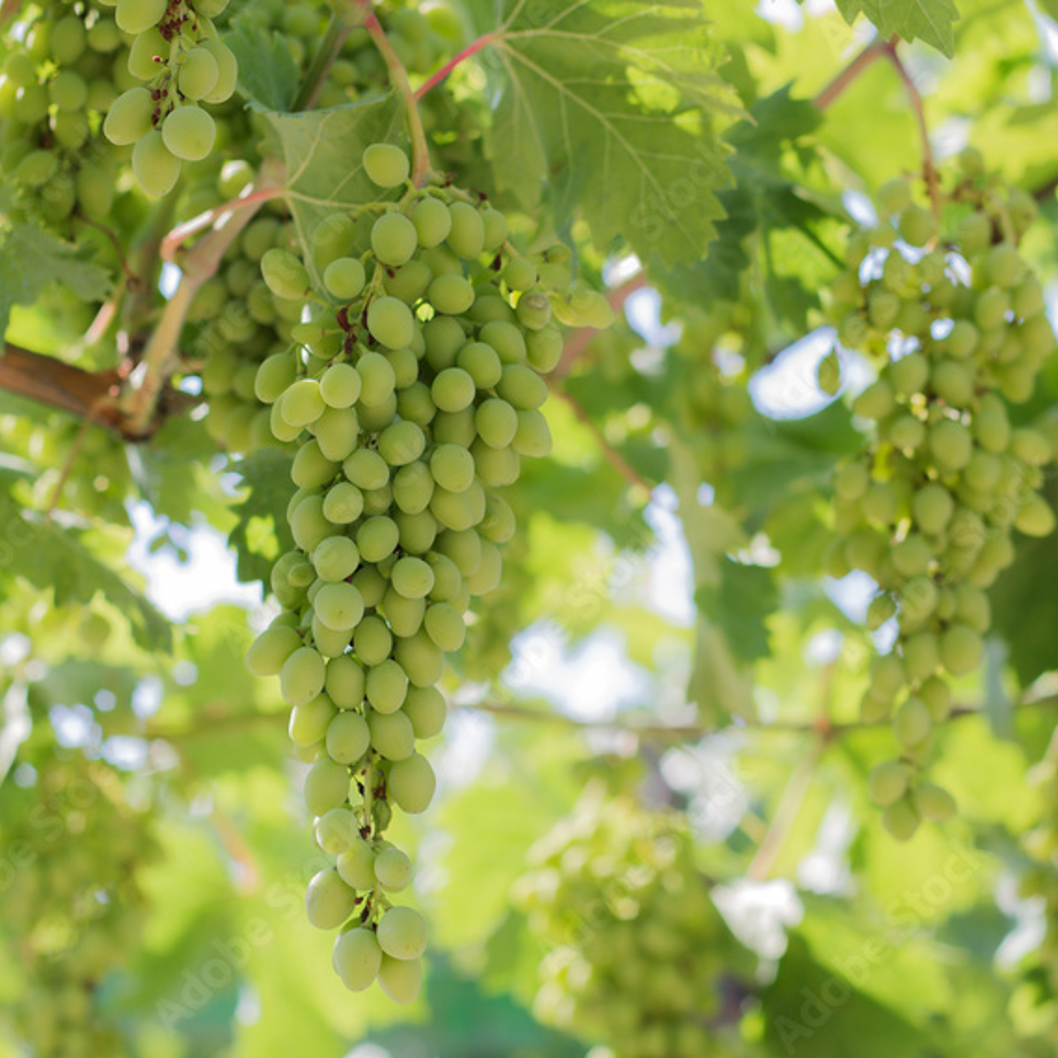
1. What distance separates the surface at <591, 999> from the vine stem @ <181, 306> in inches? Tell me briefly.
About 16.1 in.
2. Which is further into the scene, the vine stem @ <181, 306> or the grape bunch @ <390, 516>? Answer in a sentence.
The vine stem, it's more distant.
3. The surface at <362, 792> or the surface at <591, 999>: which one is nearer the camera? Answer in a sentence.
The surface at <362, 792> is nearer the lens.
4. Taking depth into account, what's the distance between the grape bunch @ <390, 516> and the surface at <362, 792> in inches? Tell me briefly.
Roughly 3.1 in in a straight line.
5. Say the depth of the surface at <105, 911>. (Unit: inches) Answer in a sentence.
Its depth is about 36.3 in.
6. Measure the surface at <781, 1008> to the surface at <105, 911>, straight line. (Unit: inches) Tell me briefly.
Just about 13.9 in.
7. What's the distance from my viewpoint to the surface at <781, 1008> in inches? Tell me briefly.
About 40.0 in.
